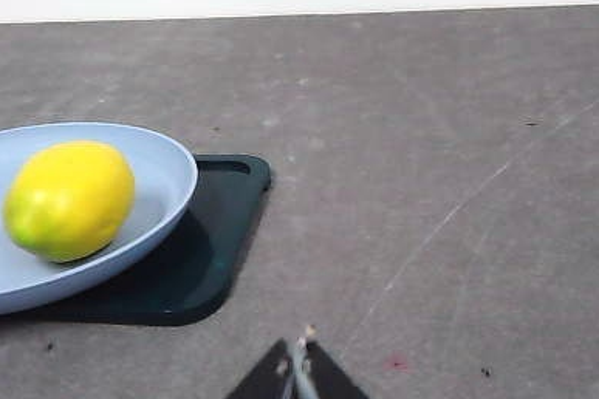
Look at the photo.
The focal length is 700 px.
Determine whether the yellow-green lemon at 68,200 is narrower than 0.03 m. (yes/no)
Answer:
No
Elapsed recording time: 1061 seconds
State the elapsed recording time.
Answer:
1061 seconds
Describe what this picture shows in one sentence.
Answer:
A yellow fruit with a greenish tip sits on a light blue plate, which rests partly over a dark tray or board on a scuffed gray surface, with gripper tips at the bottom edge.
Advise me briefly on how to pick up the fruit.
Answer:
Grip its sides gently.
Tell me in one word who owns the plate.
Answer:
Unknown
